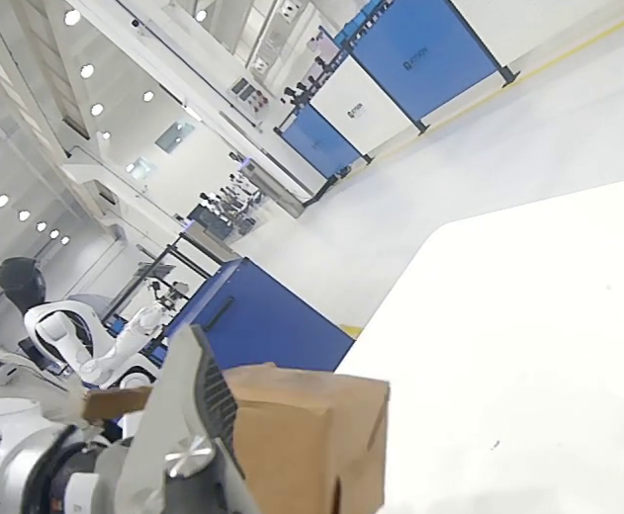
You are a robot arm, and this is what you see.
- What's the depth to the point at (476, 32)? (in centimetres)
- 360.1 cm
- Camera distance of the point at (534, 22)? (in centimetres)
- 324.2 cm
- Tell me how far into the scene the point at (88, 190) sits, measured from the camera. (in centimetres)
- 698.5 cm
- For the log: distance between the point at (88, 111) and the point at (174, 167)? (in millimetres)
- 1249 mm
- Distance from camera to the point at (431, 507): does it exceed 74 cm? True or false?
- false
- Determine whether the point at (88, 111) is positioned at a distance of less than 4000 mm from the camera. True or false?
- false
